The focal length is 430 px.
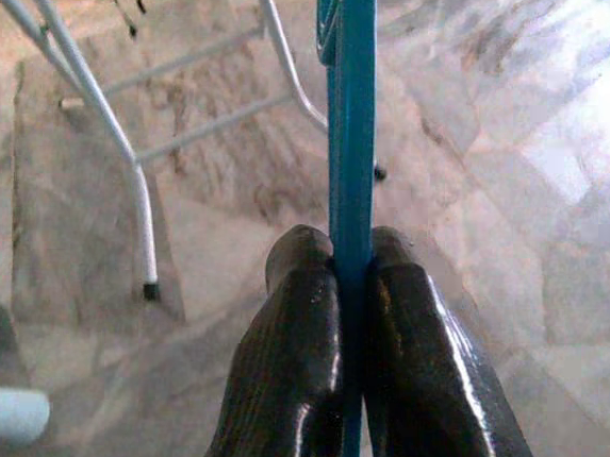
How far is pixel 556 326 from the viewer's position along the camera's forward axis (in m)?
0.71

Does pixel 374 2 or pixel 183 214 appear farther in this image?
pixel 183 214

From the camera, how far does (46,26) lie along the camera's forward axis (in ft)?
2.04

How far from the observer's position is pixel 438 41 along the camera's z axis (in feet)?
3.47

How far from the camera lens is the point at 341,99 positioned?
0.07 m

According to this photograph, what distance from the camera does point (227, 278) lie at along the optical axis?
785mm

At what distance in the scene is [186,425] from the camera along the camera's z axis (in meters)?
0.67

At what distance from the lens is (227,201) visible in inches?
34.03

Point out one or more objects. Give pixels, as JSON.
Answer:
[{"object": "blue hanger", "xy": [349, 129]}]

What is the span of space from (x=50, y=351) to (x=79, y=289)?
0.11 meters

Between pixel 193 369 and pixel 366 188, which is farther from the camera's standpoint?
pixel 193 369

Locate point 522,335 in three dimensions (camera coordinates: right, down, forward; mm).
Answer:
(356, 175, 704)

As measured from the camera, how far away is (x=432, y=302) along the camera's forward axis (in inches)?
2.56

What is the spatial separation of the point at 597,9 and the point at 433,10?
41.1 cm

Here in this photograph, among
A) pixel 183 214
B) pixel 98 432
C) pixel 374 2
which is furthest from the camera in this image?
pixel 183 214

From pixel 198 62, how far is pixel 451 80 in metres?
0.62

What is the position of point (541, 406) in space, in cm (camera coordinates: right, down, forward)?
(35.7, 26.9, 65.1)

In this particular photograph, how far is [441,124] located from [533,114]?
20.5 centimetres
